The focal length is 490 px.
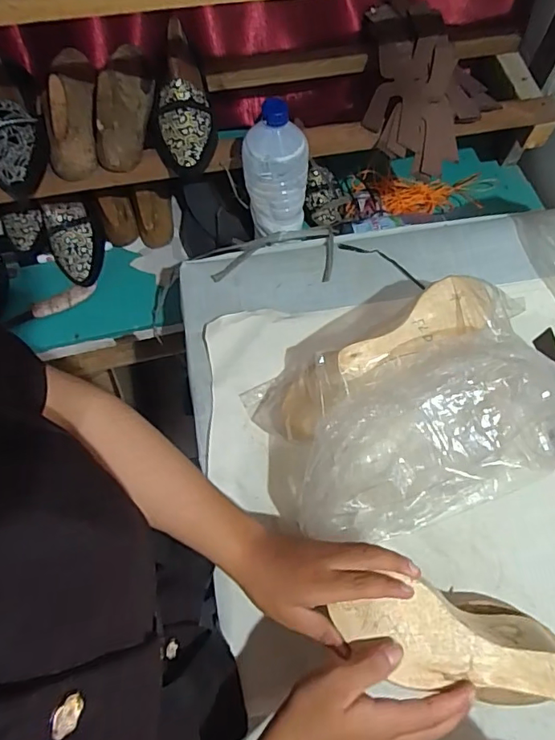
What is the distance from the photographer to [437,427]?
41.7cm

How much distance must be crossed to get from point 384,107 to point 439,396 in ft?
1.617

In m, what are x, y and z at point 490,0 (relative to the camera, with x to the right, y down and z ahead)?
(0.364, -0.633, 0.737)

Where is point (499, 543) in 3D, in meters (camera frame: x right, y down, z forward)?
(0.246, 0.184, 0.549)

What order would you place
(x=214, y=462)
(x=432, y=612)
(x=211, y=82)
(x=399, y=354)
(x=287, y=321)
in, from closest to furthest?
(x=432, y=612) < (x=399, y=354) < (x=214, y=462) < (x=287, y=321) < (x=211, y=82)

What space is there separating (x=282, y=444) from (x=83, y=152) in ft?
1.463

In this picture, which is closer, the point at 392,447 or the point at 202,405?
the point at 392,447

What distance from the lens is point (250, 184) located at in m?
0.654

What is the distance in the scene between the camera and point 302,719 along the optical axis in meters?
0.394

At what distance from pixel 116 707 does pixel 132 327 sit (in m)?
0.621

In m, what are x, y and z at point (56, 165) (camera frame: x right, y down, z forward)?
(-0.275, -0.264, 0.624)

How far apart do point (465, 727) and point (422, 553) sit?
0.149 metres

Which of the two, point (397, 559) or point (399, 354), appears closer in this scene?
point (397, 559)

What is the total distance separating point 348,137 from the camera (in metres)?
0.687

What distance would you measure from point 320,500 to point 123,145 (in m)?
0.505

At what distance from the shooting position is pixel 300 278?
66.5 cm

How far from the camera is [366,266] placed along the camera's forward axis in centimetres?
67.1

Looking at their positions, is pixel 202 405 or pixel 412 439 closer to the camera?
pixel 412 439

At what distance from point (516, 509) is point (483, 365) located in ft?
0.730

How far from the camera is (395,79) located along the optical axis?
0.678 metres

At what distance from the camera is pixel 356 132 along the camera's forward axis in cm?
68.6

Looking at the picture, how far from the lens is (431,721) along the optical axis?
38.8cm

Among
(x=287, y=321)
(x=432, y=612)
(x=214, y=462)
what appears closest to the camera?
(x=432, y=612)
